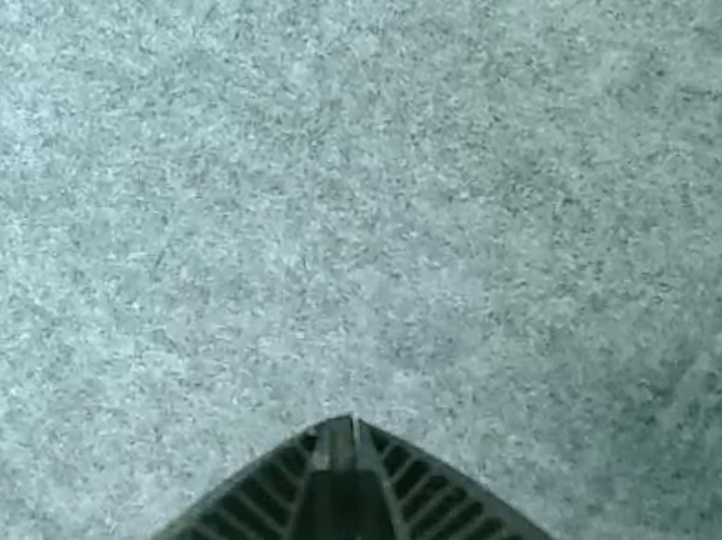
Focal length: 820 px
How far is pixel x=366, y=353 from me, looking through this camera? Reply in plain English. Approximately 22.9 centimetres.
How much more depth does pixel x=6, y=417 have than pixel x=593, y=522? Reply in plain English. Pixel x=6, y=417 is 3.3 centimetres farther back.
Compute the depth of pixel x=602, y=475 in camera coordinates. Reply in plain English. Maybe 21.3 centimetres.
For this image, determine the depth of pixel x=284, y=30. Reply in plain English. I'd estimate 25.2 centimetres.
